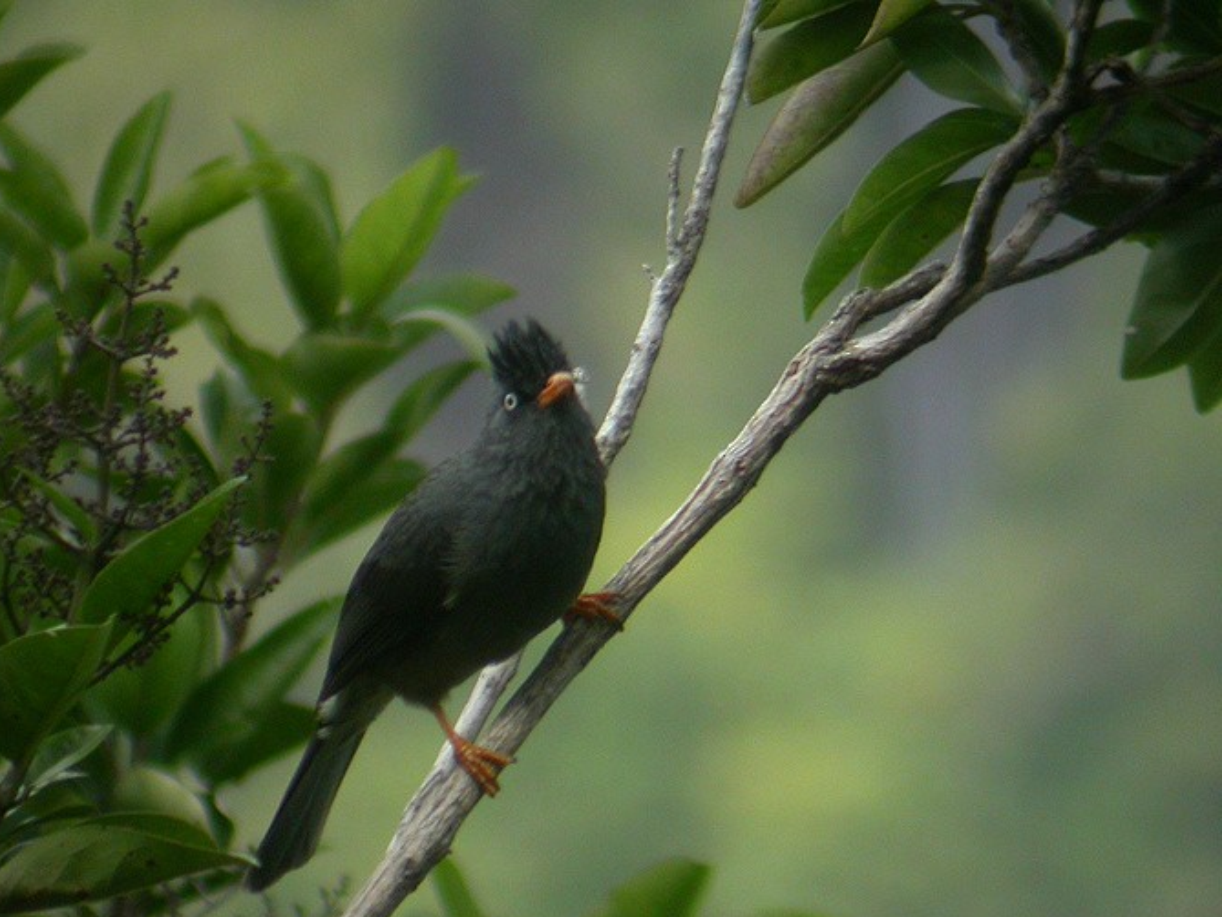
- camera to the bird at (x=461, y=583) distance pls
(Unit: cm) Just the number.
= 96.3
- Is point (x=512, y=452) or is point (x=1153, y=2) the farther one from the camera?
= point (x=512, y=452)
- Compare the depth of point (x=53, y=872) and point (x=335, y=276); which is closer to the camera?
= point (x=53, y=872)
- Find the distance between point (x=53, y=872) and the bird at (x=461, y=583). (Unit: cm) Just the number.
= 28.7
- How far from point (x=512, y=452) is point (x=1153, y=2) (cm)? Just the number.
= 32.7
